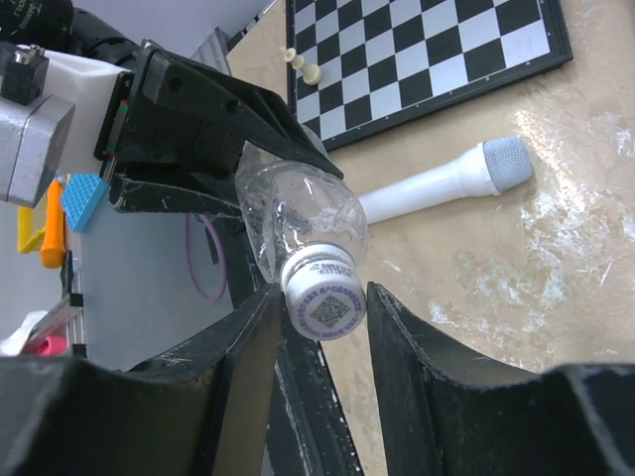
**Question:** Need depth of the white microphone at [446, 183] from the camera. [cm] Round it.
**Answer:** Approximately 36 centimetres

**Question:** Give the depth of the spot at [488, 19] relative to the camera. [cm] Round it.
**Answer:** Approximately 38 centimetres

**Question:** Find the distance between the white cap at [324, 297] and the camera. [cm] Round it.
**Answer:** Approximately 14 centimetres

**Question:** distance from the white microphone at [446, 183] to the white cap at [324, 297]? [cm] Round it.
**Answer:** Approximately 25 centimetres

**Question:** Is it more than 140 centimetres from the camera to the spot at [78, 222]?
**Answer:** No

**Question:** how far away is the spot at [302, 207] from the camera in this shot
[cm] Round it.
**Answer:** Approximately 18 centimetres

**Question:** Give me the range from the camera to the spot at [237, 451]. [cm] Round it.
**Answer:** Approximately 8 centimetres

